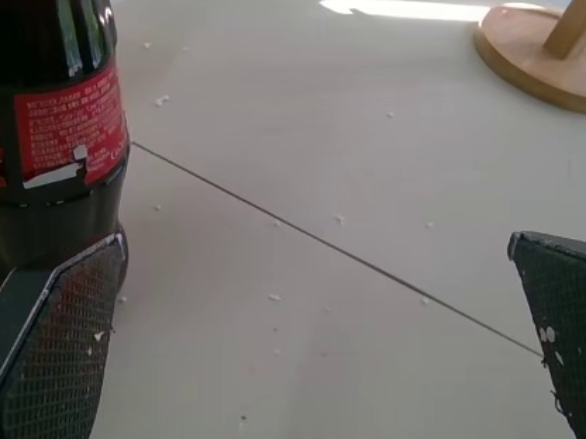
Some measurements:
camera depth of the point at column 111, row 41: 6.1 inches
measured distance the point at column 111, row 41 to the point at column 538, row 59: 16.6 inches
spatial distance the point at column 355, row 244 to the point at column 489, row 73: 10.0 inches
